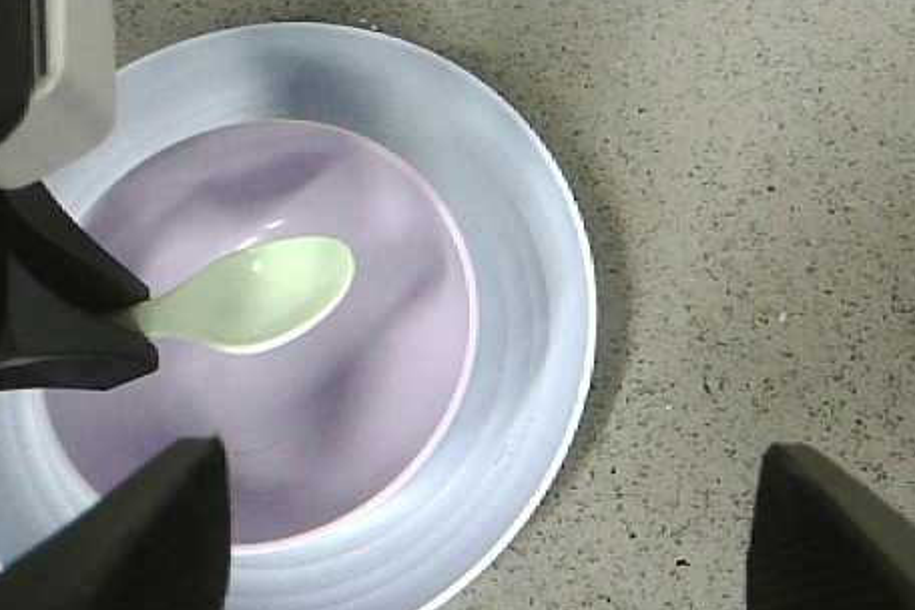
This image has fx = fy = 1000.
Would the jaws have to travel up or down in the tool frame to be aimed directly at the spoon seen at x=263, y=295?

Down

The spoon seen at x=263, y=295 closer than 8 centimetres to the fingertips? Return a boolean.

False

